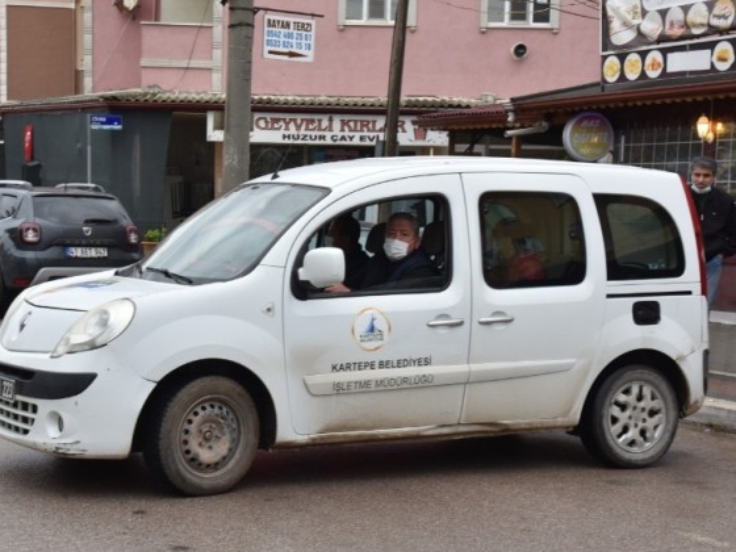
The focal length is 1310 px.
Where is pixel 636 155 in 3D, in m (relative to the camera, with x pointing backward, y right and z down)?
(-18.40, 3.76, -1.68)

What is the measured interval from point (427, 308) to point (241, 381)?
1.11m

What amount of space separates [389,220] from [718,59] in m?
9.77

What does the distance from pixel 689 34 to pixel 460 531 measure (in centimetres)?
1142

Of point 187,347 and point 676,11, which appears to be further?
point 676,11

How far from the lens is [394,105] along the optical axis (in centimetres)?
1914

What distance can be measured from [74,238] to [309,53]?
178 inches

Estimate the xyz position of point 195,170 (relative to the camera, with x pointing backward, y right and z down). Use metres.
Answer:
(-31.14, -4.12, -2.53)

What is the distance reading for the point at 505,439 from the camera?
8.67 meters

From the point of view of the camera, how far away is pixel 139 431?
666cm

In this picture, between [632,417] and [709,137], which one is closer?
[632,417]

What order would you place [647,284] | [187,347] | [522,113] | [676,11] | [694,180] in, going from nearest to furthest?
[187,347]
[647,284]
[694,180]
[676,11]
[522,113]

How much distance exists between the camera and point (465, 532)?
6.22 meters

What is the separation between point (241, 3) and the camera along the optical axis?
15.8 metres

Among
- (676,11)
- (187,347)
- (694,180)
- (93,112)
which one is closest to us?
(187,347)

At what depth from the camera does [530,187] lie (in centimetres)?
757

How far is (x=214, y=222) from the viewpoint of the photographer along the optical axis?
7508 millimetres

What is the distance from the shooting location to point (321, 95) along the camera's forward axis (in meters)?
29.2

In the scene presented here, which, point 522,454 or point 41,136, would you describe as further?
point 41,136

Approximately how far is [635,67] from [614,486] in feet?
35.5

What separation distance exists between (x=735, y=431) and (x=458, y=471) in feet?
8.81

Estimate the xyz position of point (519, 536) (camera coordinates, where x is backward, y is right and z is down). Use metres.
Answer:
(-6.18, 0.71, 1.23)

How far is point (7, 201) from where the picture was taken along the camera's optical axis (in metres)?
16.1
